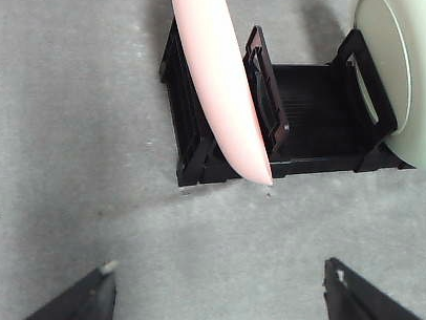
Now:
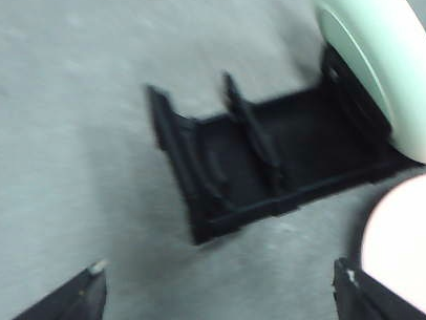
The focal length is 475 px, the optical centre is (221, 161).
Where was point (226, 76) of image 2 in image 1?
[257, 29]
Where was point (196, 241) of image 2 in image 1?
[180, 182]
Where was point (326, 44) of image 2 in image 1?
[354, 28]
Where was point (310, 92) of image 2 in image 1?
[319, 69]
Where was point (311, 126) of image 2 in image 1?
[312, 102]
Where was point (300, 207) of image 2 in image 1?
[286, 175]
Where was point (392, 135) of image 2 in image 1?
[394, 133]
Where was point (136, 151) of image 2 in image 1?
[138, 77]
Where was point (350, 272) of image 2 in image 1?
on the gripper
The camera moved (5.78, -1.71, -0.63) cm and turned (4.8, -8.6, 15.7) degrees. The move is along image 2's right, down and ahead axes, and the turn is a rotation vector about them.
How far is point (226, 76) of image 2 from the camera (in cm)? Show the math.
In image 1: (257, 29)
Lens distortion: small
With the camera's turn undone = (257, 29) rotated by (-4.8, 8.6, -15.7) degrees = (296, 54)
Parallax in x = 296 − 226 = 70 px
Pixels from centre = 296 − 221 = 75 px
Depth = (focal length × move right − pixels from centre × move ahead) / parallax = (475 × 5.78 − 75 × (-0.63)) / 70 = (2745.5 − (-47.25)) / 70 = 2792.75 / 70 = 39.9 cm
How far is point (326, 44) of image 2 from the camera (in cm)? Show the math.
In image 1: (354, 28)
Lens distortion: small
With the camera's turn undone = (354, 28) rotated by (-4.8, 8.6, -15.7) degrees = (392, 23)
Parallax in x = 392 − 326 = 66 px
Pixels from centre = 392 − 221 = 171 px
Depth = (focal length × move right − pixels from centre × move ahead) / parallax = (475 × 5.78 − 171 × (-0.63)) / 66 = (2745.5 − (-107.73)) / 66 = 2853.23 / 66 = 43.2 cm
